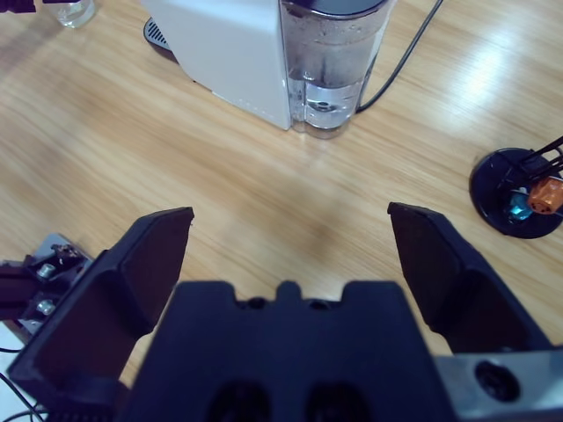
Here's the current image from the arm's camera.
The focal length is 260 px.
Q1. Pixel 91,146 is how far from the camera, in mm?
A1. 364 mm

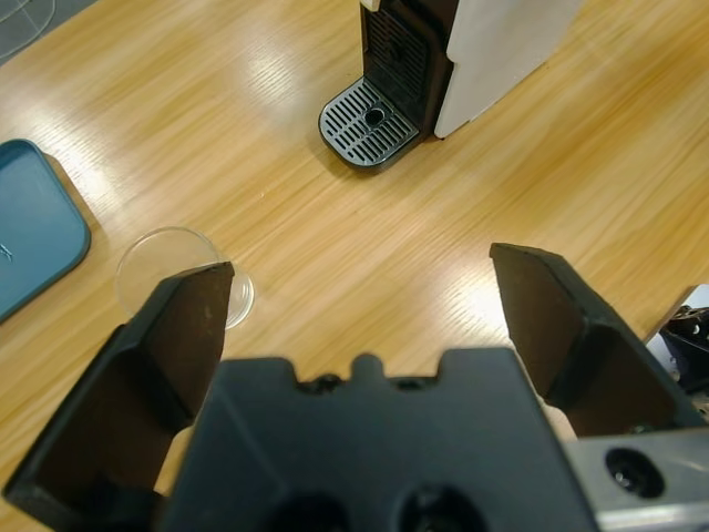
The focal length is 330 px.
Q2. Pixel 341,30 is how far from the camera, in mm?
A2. 372 mm

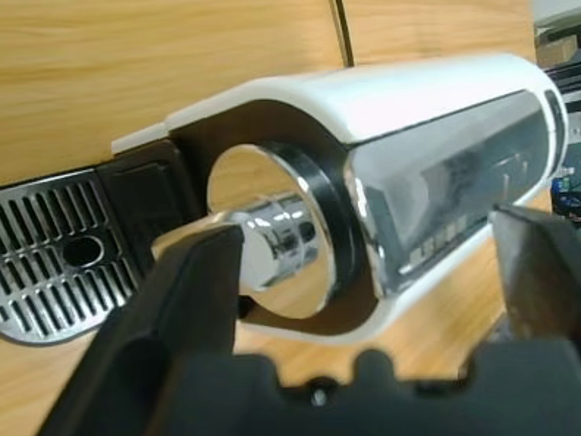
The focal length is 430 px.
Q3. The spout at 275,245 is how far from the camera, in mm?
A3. 143 mm

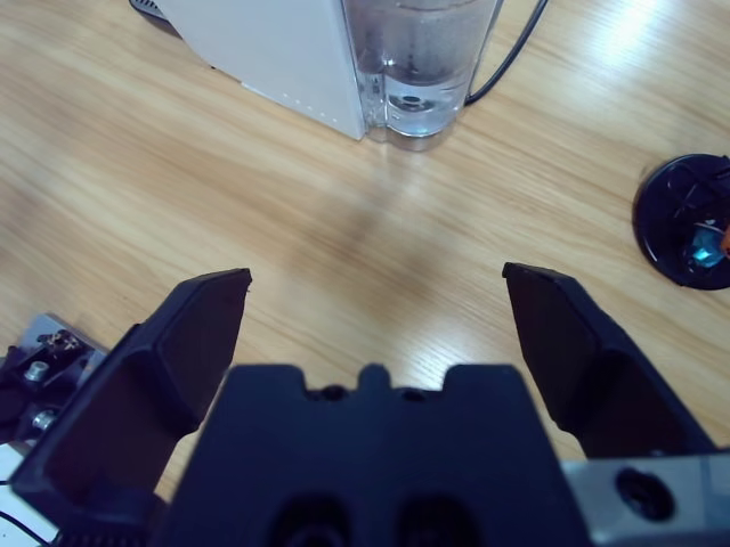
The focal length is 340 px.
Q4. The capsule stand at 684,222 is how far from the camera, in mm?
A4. 255 mm

